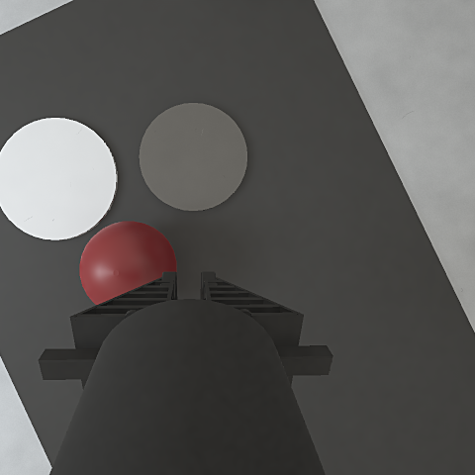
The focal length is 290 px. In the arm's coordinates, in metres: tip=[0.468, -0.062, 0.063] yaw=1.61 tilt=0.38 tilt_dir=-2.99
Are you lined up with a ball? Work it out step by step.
Ball: at (124, 259)
Spot straight below the gripper: (194, 269)
Error right in the picture: about -0.041 m
Error up in the picture: about 0.013 m
Picture right, in the arm's axes = (cos(yaw), sin(yaw)) = (cos(1.61), sin(1.61)) = (-0.039, 0.999)
Picture up, in the arm's axes = (-sin(yaw), cos(yaw)) = (-0.999, -0.039)
Move = error right * picture right + error up * picture up = -0.041 * (-0.039, 0.999) + 0.013 * (-0.999, -0.039) = (-0.011, -0.041) m
Goal = tip + move = (0.468, -0.062) + (-0.011, -0.041) = (0.457, -0.103) m
Distance to move = sqrt((-0.011)^2 + (-0.041)^2) = 0.042 m
Lined up (within 0.02 m)? 0.042 >= 0.02, so no
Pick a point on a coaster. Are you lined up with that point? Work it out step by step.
Coaster: at (193, 156)
Spot straight below the gripper: (194, 269)
Error right in the picture: about 0.000 m
Error up in the picture: about 0.093 m
Picture right, in the arm's axes = (cos(yaw), sin(yaw)) = (cos(1.61), sin(1.61)) = (-0.039, 0.999)
Picture up, in the arm's axes = (-sin(yaw), cos(yaw)) = (-0.999, -0.039)
Move = error right * picture right + error up * picture up = 0.000 * (-0.039, 0.999) + 0.093 * (-0.999, -0.039) = (-0.093, -0.004) m
Goal = tip + move = (0.468, -0.062) + (-0.093, -0.004) = (0.375, -0.066) m
Distance to move = sqrt((-0.093)^2 + (-0.004)^2) = 0.093 m
Lined up (within 0.02 m)? 0.093 >= 0.02, so no
